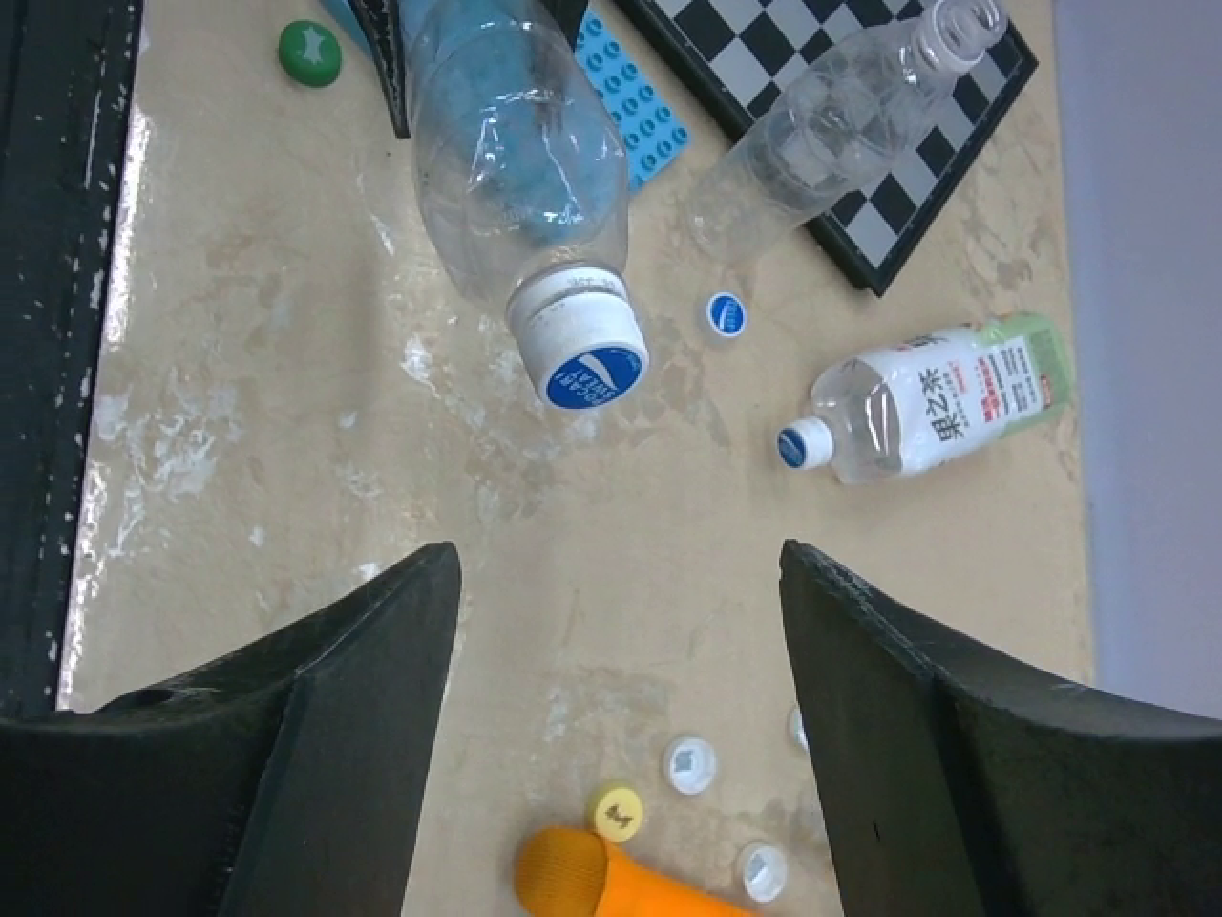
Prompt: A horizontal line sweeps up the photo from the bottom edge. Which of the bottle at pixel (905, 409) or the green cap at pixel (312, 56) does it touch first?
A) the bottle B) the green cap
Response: A

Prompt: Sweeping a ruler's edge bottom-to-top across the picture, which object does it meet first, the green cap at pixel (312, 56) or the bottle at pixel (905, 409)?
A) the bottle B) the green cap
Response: A

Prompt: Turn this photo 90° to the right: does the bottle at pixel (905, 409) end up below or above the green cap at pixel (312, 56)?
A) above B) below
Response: B

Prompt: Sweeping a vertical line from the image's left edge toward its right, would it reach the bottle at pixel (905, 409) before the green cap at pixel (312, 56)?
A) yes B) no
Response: B

